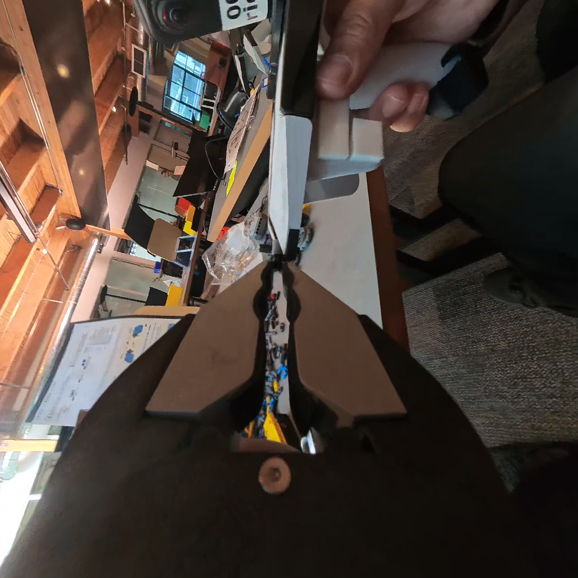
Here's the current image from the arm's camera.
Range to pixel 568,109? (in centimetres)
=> Pixel 568,109 sits about 24 cm away.
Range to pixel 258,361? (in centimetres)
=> Pixel 258,361 sits about 8 cm away.
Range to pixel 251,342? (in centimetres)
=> Pixel 251,342 sits about 8 cm away.
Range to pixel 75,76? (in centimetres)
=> Pixel 75,76 sits about 352 cm away.
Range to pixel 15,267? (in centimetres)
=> Pixel 15,267 sits about 456 cm away.
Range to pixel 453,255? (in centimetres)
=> Pixel 453,255 sits about 92 cm away.
